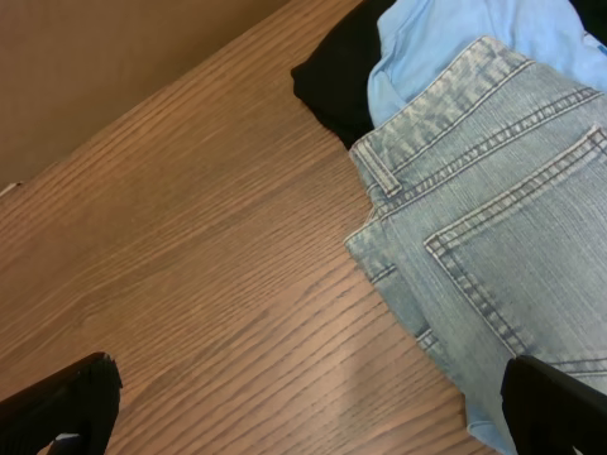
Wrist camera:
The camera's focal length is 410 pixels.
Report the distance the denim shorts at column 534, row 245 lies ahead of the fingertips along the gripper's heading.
6.2 inches
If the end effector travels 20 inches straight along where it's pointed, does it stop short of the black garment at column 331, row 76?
no
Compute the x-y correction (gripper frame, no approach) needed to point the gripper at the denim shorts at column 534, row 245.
right 5.5 inches; down 1.8 inches
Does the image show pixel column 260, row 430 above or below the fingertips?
below
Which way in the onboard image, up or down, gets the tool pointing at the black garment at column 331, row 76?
up
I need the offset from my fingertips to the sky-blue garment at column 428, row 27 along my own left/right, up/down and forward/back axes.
right 3.5 inches; up 3.2 inches; forward 11.0 inches
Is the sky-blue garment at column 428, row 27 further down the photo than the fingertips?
no
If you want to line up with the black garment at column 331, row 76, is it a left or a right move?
right
